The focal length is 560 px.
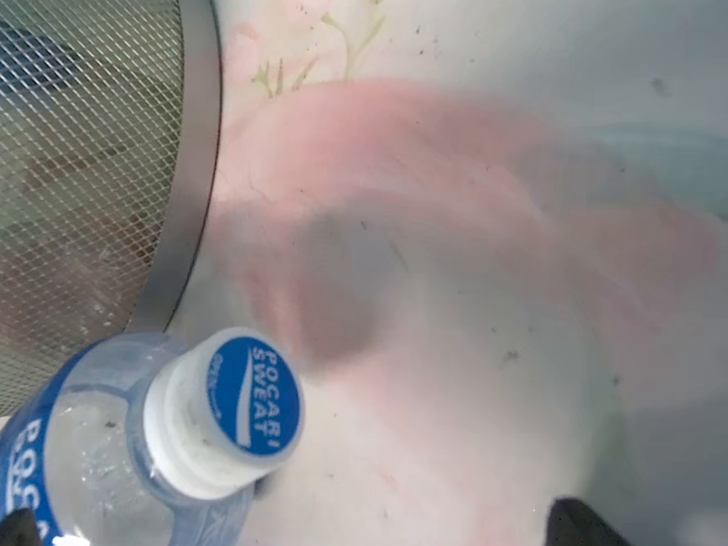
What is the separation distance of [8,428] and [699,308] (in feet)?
0.520

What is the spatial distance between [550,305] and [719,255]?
0.029m

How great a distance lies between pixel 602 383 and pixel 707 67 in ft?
0.178

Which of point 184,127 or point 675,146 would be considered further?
point 184,127

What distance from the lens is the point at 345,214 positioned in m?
0.156

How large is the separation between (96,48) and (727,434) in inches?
7.07

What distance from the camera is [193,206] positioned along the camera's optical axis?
0.198 meters

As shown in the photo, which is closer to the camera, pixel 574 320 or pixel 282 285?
pixel 574 320

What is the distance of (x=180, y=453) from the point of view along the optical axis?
0.390ft

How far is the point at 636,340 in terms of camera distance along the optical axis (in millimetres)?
107

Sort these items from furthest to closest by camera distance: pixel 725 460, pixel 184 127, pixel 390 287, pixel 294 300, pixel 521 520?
pixel 184 127 → pixel 294 300 → pixel 390 287 → pixel 521 520 → pixel 725 460

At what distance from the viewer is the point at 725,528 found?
0.322 feet

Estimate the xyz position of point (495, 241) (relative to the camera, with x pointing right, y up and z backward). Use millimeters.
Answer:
(27, 7, -126)

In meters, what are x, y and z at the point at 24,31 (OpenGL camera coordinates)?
(-0.100, 0.066, -0.148)

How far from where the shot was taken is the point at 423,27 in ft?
0.469

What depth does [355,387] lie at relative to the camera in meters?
0.149

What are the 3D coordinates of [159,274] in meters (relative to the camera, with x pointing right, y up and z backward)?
(-0.075, -0.001, -0.199)

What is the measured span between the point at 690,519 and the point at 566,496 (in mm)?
19

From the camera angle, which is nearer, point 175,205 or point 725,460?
point 725,460

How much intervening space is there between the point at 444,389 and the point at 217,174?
4.44 inches

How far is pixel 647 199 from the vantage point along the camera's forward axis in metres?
0.108

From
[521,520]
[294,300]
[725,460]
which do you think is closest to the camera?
[725,460]

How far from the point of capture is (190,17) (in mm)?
197
